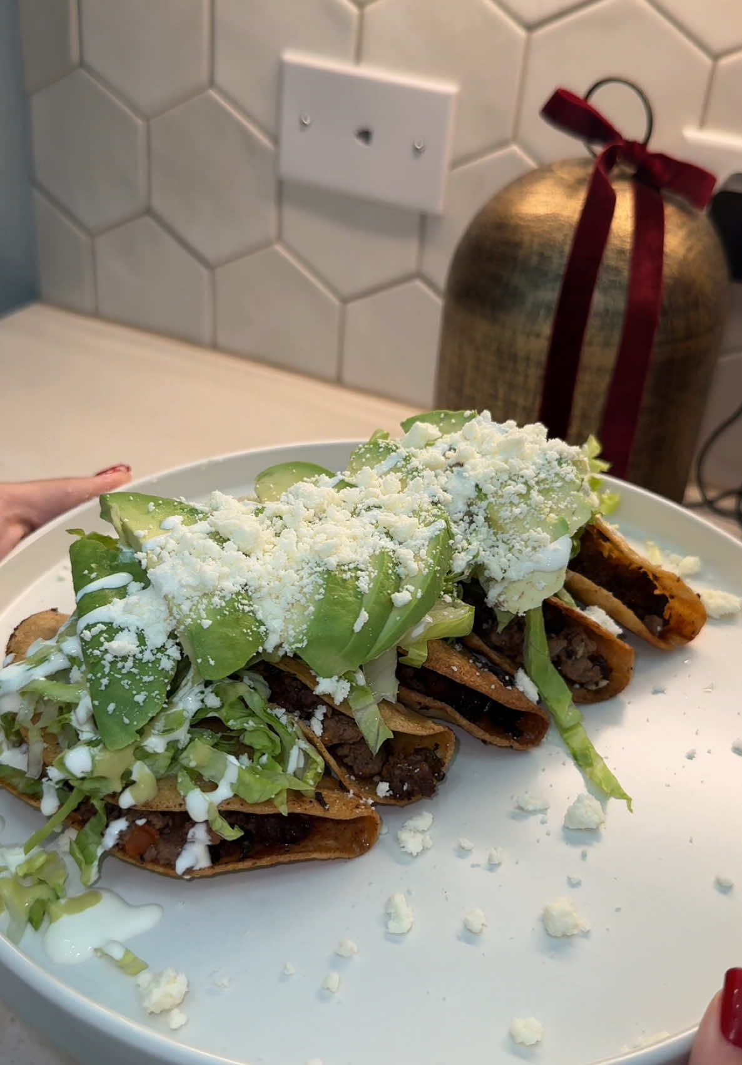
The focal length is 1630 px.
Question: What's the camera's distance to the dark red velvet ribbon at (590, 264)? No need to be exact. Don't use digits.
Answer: eighty-seven centimetres

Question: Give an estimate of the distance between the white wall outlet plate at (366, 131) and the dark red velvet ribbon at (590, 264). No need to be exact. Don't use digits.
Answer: twenty-three centimetres

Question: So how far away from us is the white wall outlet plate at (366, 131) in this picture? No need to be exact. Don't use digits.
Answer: one hundred four centimetres

